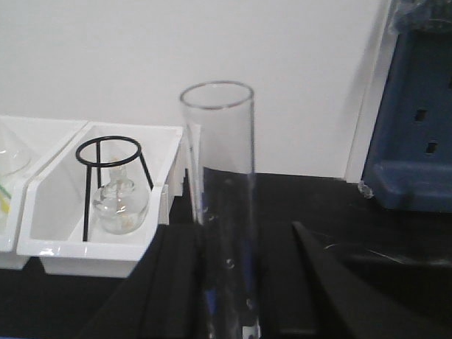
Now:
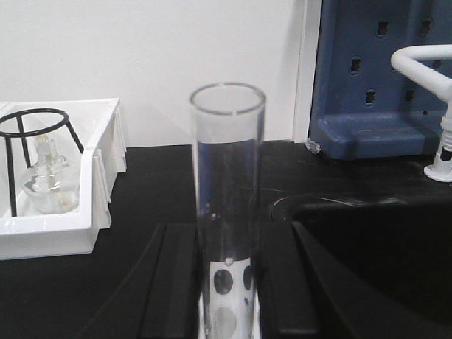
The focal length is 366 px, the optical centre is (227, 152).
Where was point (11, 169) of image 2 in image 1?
[88, 194]
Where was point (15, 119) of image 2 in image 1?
[94, 144]
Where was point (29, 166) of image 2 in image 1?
[100, 186]
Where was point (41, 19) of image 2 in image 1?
[122, 47]
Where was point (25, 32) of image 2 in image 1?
[107, 57]
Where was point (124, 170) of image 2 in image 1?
[180, 194]
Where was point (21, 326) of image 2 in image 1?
out of view
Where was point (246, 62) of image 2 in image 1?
[308, 100]
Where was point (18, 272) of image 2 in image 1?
[85, 288]
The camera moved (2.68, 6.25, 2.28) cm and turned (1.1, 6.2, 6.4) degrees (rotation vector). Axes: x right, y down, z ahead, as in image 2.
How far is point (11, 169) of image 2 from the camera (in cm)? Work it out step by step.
Same point in image 1: (88, 194)
Lens distortion: small
Without the rotation = (88, 194) rotated by (-1.1, -6.2, -6.4) degrees = (47, 222)
Parallax in y = 222 - 169 = 53 px
Pixels from centre = 222 - 152 = 70 px
Depth = (focal length * move down - pixels from centre * move ahead) / parallax = (366 * 6.25 - 70 * 2.28) / 53 = (2287.5 - 159.6) / 53 = 2127.9 / 53 = 40.1 cm
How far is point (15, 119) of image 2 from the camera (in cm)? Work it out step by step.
Same point in image 1: (94, 144)
Lens distortion: small
Without the rotation = (94, 144) rotated by (-1.1, -6.2, -6.4) degrees = (48, 169)
Parallax in y = 169 - 119 = 50 px
Pixels from centre = 169 - 152 = 17 px
Depth = (focal length * move down - pixels from centre * move ahead) / parallax = (366 * 6.25 - 17 * 2.28) / 50 = (2287.5 - 38.76) / 50 = 2248.74 / 50 = 45.0 cm
